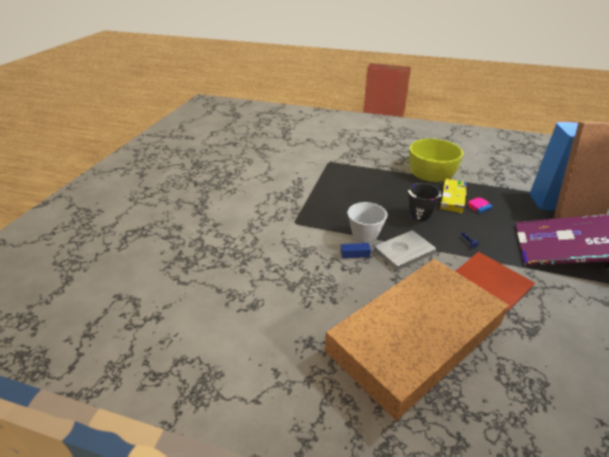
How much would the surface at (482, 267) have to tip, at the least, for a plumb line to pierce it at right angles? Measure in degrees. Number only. 0
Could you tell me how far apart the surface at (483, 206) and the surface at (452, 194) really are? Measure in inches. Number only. 2.4
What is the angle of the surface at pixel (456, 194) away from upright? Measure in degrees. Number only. 90
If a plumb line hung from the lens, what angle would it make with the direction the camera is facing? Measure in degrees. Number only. 53
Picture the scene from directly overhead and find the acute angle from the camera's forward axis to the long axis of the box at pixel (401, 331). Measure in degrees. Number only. 51
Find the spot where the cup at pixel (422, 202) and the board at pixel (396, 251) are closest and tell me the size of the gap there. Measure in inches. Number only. 1.7
